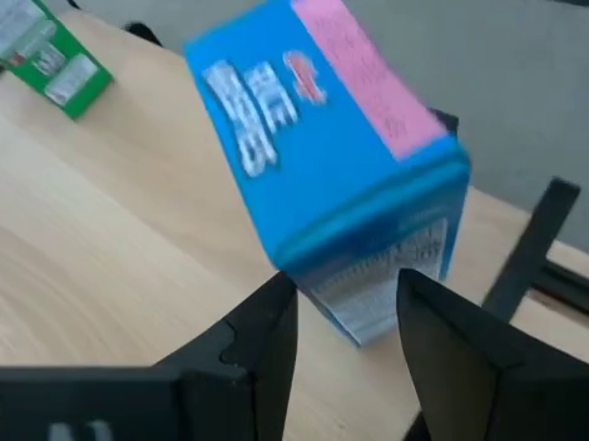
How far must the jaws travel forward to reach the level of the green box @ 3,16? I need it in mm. 154 millimeters.
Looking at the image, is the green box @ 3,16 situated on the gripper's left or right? Left.
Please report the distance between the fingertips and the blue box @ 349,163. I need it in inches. 1.6 inches.
